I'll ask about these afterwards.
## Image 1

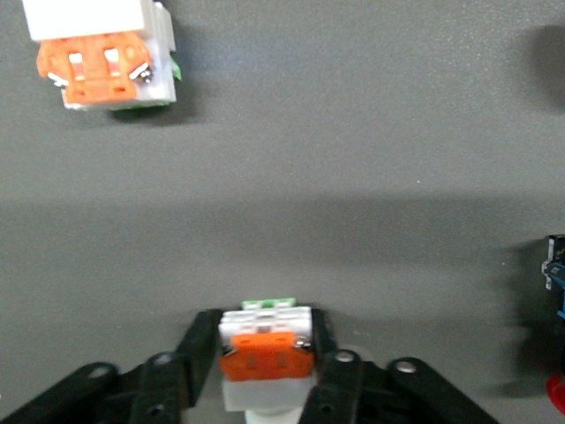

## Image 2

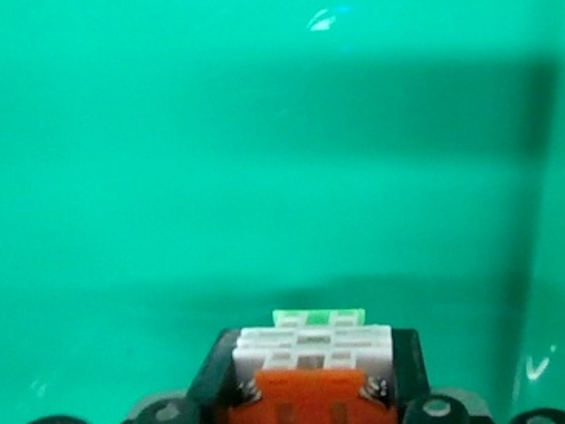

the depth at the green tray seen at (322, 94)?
The green tray seen at (322, 94) sits about 6.8 inches away.

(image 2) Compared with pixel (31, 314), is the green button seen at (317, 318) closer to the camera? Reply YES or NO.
YES

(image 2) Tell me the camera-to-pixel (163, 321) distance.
Roughly 8.1 inches.

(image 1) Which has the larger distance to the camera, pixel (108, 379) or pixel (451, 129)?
I'd go with pixel (451, 129).

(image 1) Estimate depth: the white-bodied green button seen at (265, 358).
Looks like 5.0 inches.

